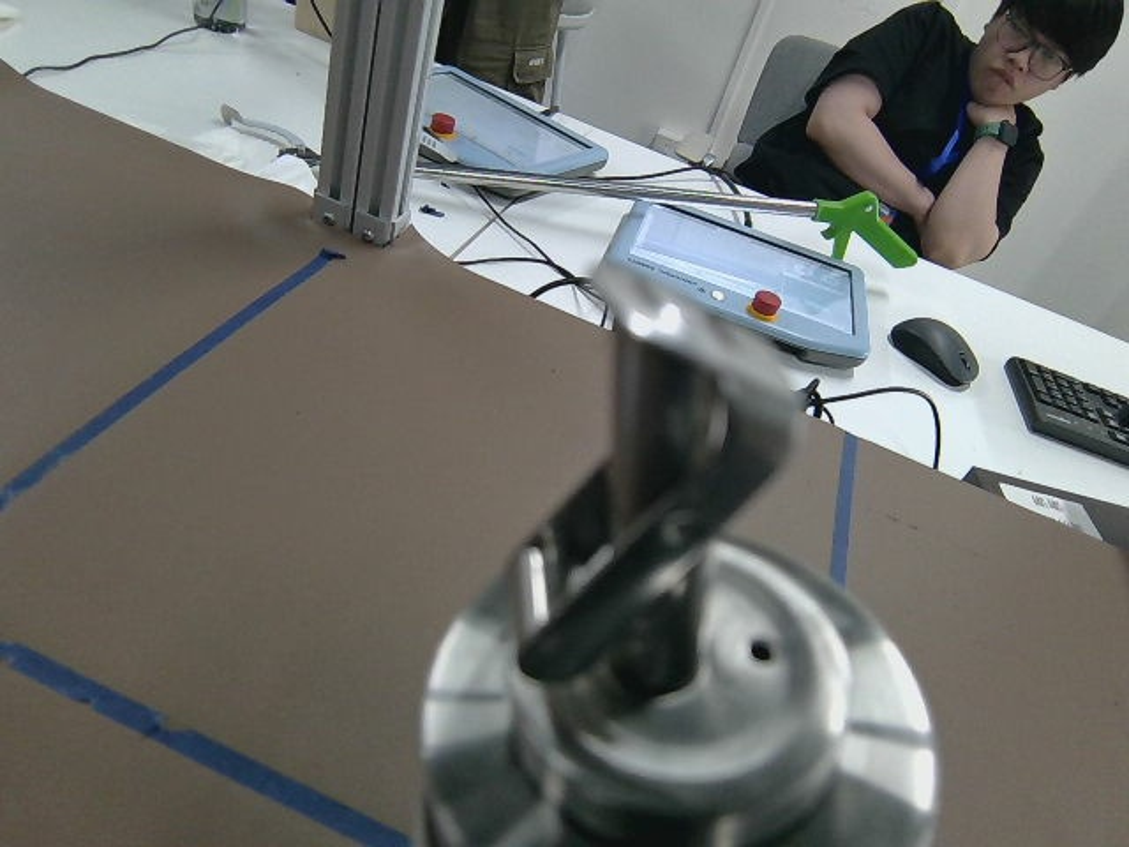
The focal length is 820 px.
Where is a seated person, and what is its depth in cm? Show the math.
Pixel: (934, 124)
Edge pixels: (846, 44), (1043, 154)
Size in the image = √((1043 - 846)² + (154 - 44)²) = 226 px
True size ≈ 42.5 cm
Depth = focal length · true size / size in the image = 820 · 42.5 / 226 = 154.2 cm
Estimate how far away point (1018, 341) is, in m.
1.067
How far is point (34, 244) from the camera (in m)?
0.511
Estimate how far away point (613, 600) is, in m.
0.164
